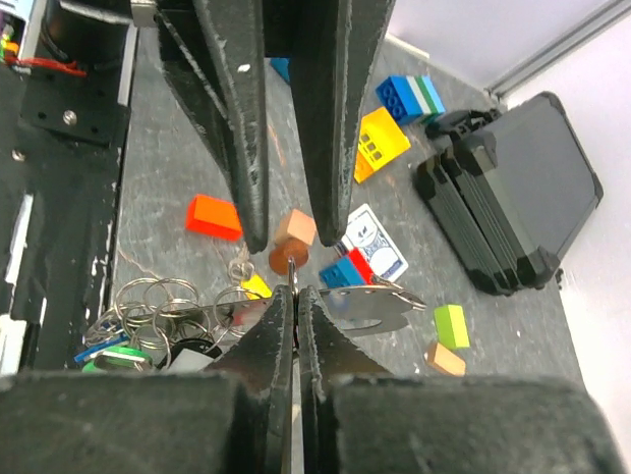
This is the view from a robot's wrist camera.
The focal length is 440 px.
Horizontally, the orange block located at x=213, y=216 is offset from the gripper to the left.
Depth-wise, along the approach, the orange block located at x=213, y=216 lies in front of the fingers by 7.4in.
